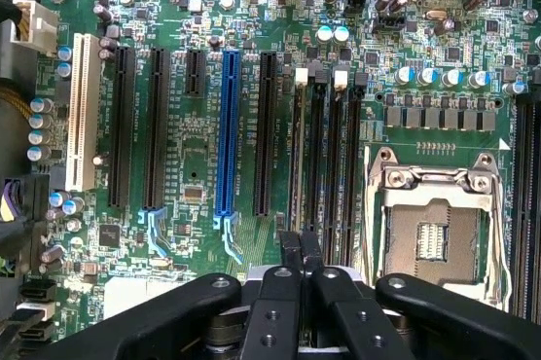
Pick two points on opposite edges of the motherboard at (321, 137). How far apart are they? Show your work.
Real size ≈ 27.1 cm
Edges: (29, 156), (515, 125)
Size in the image = √((515 - 29)² + (156 - 125)²) = 487 px
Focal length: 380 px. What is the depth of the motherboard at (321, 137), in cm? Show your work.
Depth = focal length × real size / size in the image = 380 × 27.1 / 487 = 21.1 cm
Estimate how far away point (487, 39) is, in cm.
21.3
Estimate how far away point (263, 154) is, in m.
0.211
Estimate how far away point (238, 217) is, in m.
0.216
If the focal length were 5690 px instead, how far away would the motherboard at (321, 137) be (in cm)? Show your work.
Depth = focal length × real size / size in the image = 5690 × 27.1 / 487 = 316.6 cm
